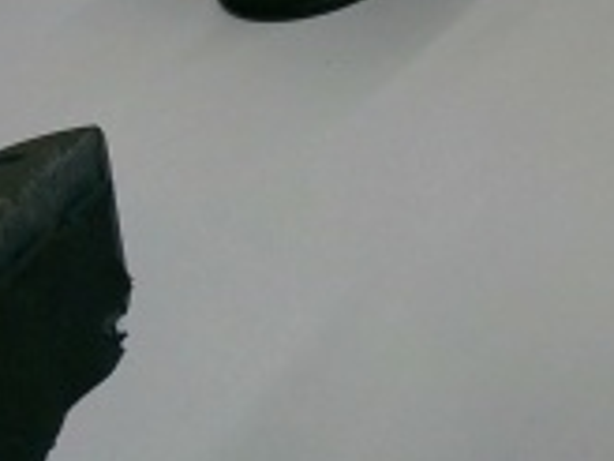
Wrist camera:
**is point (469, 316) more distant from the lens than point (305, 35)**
no

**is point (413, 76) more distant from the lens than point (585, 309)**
yes

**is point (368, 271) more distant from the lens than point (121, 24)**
no

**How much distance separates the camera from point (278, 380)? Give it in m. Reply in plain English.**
The depth of point (278, 380) is 0.189 m.

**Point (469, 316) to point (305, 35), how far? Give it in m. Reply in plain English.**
distance from point (469, 316) to point (305, 35) is roughly 0.158 m

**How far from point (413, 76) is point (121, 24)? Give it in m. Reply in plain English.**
The vector from point (121, 24) to point (413, 76) has a length of 0.150 m.

